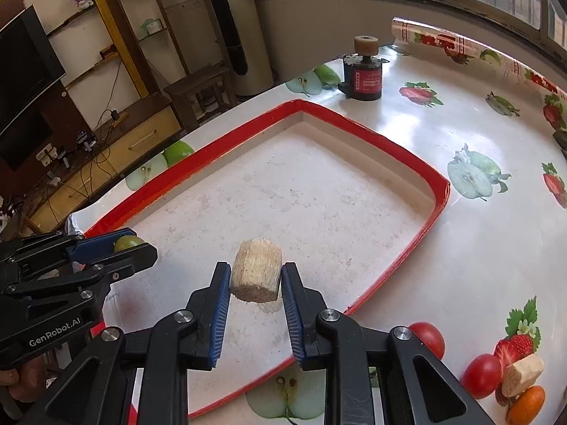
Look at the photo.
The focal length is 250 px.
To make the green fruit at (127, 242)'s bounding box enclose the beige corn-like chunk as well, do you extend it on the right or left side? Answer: Right
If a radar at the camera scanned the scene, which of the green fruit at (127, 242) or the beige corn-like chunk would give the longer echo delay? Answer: The green fruit
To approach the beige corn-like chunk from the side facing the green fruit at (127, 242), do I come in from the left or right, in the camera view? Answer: Left
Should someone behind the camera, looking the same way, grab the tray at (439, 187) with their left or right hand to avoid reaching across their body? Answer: Right
